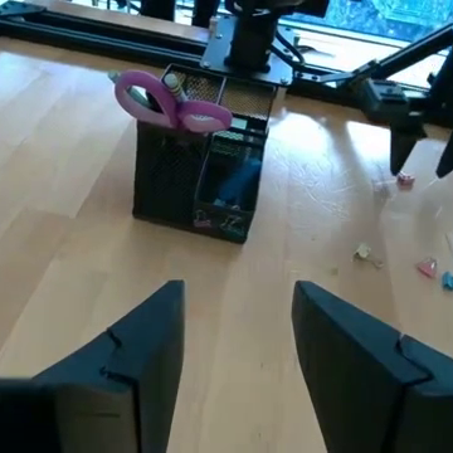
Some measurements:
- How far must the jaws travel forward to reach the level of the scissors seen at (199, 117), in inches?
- 6.9 in.
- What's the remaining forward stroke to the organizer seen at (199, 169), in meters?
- 0.223 m.
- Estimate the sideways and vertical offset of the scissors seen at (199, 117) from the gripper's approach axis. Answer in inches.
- Left: 0.3 in, up: 1.3 in.
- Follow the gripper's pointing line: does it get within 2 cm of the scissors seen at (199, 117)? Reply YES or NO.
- NO.
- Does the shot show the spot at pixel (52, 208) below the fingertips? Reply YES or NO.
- NO.
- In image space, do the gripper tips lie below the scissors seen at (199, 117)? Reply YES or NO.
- YES.
